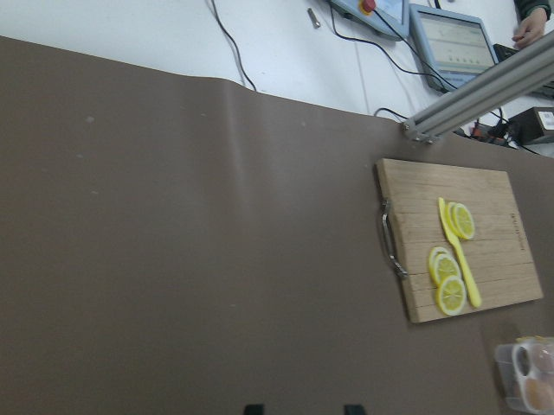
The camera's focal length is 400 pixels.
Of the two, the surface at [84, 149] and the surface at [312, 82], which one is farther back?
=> the surface at [312, 82]
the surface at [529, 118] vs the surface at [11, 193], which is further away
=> the surface at [529, 118]
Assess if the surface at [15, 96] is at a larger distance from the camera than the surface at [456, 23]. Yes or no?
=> no
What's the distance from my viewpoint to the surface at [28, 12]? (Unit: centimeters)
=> 52.0 cm
